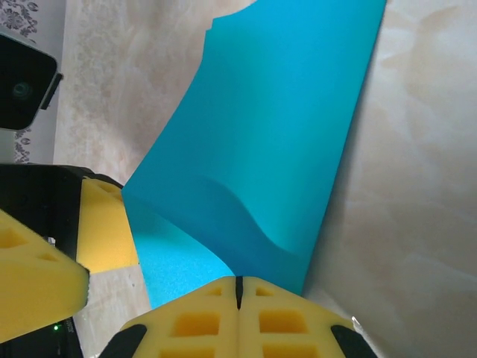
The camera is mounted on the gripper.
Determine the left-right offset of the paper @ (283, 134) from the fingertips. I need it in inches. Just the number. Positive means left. -0.6
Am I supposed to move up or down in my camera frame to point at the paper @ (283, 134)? up
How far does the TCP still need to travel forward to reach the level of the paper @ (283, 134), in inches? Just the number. 1.4
